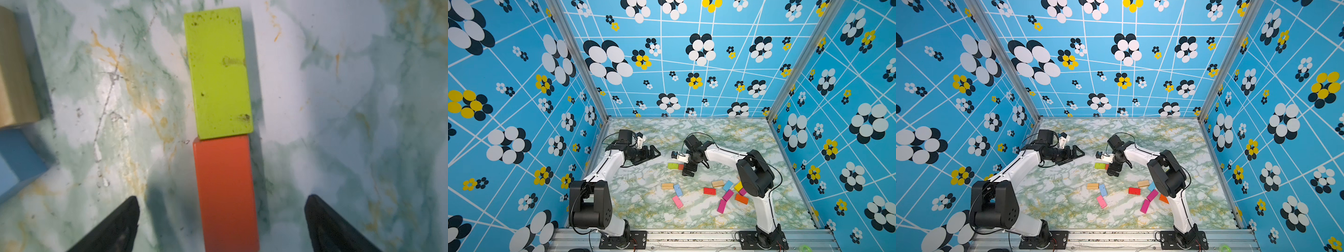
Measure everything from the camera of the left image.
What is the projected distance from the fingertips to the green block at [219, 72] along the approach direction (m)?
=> 0.023 metres
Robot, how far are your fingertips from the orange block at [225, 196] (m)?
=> 0.011 metres
